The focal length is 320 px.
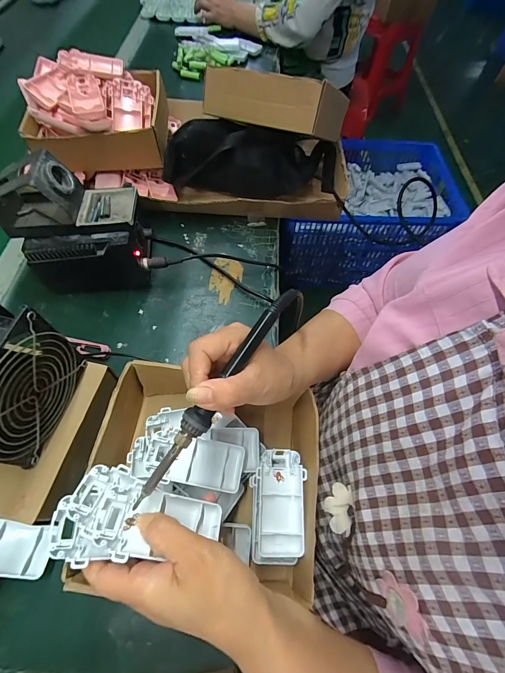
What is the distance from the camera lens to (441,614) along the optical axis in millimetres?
197

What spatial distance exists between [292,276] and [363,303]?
40.57 inches

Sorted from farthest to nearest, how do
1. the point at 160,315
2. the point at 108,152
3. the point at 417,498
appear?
the point at 108,152, the point at 160,315, the point at 417,498

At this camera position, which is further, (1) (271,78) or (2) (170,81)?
(2) (170,81)

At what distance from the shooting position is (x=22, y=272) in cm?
48.1

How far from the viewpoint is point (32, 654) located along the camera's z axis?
28.8 centimetres

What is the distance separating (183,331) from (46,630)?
33.4 cm

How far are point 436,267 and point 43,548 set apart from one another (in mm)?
448

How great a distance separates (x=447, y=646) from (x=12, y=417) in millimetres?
353

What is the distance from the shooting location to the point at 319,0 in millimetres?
839

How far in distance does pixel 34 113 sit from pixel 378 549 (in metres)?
0.712

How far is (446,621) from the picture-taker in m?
0.194

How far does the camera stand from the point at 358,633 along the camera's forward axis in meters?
0.382

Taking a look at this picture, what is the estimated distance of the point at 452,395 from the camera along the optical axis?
227mm

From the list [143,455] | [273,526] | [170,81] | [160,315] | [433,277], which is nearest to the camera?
[433,277]

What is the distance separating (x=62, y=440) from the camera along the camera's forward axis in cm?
33.7

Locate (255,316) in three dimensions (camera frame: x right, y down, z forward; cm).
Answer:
(0.5, -3.0, 47.8)

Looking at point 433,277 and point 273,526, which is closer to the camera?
point 433,277

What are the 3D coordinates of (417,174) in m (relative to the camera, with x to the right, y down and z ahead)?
(0.683, -0.673, 1.330)

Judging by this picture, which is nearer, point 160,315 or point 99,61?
point 160,315

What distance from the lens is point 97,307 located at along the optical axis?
47.6cm

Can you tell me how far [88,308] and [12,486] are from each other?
9.91 inches

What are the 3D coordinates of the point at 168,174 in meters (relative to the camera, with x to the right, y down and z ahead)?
(-0.144, -0.276, 0.546)
